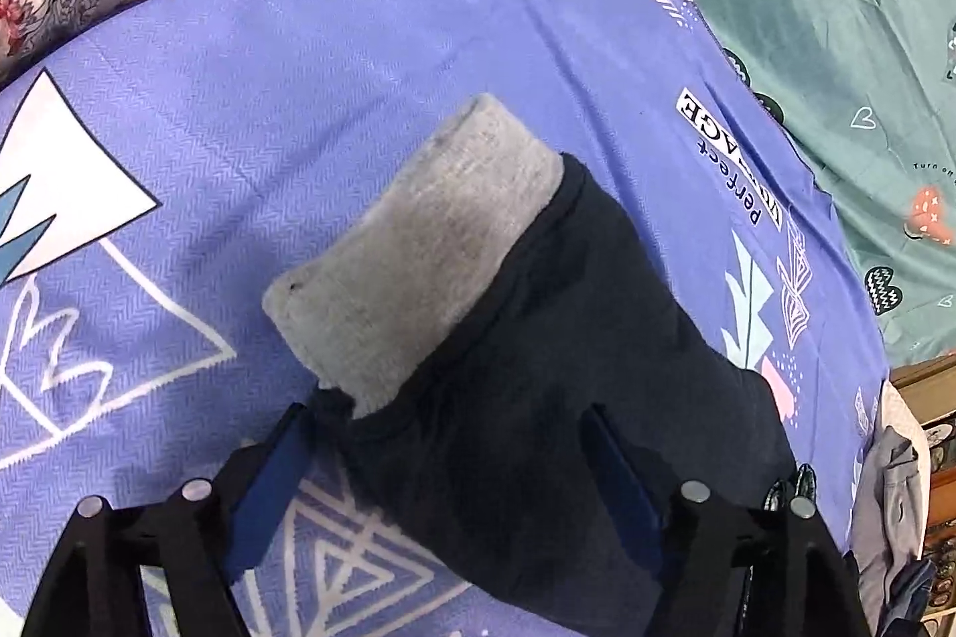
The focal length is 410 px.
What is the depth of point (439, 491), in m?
0.11
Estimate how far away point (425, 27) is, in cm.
19.4
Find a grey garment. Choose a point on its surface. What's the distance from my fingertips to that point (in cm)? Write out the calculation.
Where the fingertips would meet: at (445, 406), depth ≈ 13.1 cm
Grey garment: at (366, 310), depth ≈ 10.1 cm
Forward = object depth − fingertip depth = 10.1 − 13.1 = -3.0 cm
Right of the fingertips ≈ -1.9 cm
Down from the fingertips ≈ -3.2 cm
Total distance = √(forward² + right² + down²) = √((-3.0)² + (-1.9)² + (-3.2)²) = 4.8 cm
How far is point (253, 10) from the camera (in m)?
0.14
